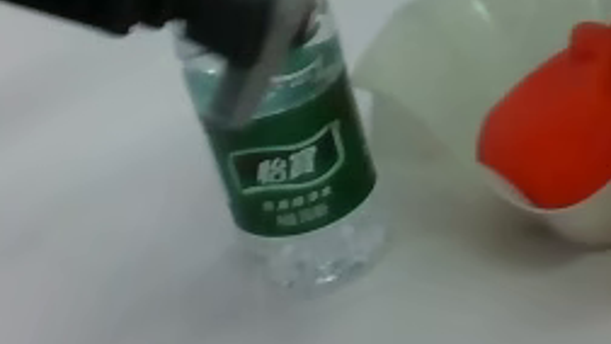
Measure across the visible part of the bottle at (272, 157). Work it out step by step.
True size: about 5.5 cm
Opposite edges: (220, 172), (362, 133)
Size in pixels = sqrt((362 - 220)^2 + (172 - 133)^2) = 147 px
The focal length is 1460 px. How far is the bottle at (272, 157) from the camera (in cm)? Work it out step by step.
Depth = focal length * true size / size in pixels = 1460 * 5.5 / 147 = 54.6 cm
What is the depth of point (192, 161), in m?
0.685
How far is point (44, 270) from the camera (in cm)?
62.6
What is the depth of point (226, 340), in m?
0.557
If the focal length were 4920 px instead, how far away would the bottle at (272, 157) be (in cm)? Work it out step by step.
Depth = focal length * true size / size in pixels = 4920 * 5.5 / 147 = 184.1 cm
